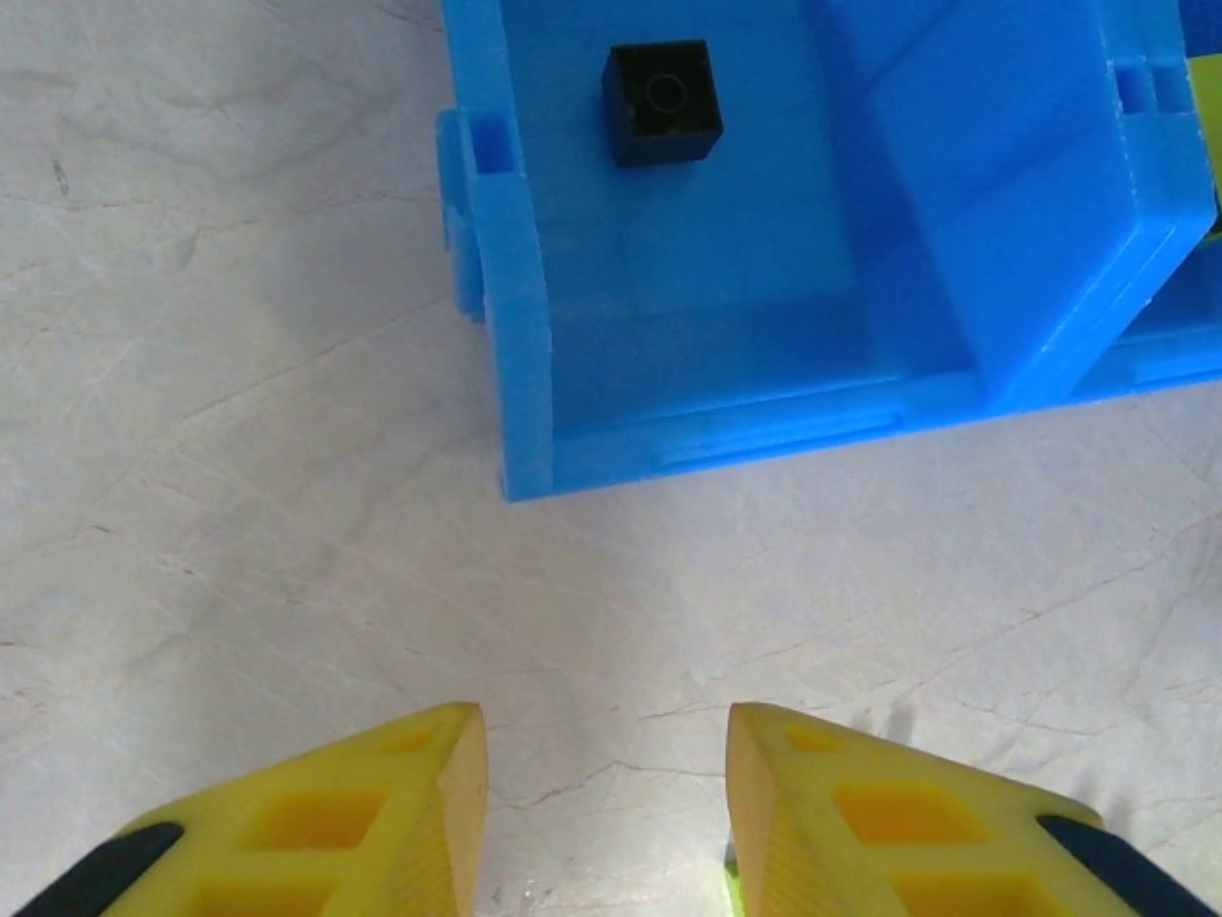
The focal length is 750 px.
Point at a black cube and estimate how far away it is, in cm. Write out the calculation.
Pixel: (659, 94)
Edges: (606, 108), (717, 97)
Apparent size = √((717 - 606)² + (108 - 97)²) = 112 px
True size ≈ 3.6 cm
Distance from the camera = focal length × true size / apparent size = 750 × 3.6 / 112 = 24.1 cm
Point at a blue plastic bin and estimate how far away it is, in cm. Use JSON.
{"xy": [948, 191], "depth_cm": 21.2}
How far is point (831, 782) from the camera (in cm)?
7.0
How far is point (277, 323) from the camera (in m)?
0.23
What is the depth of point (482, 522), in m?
0.24
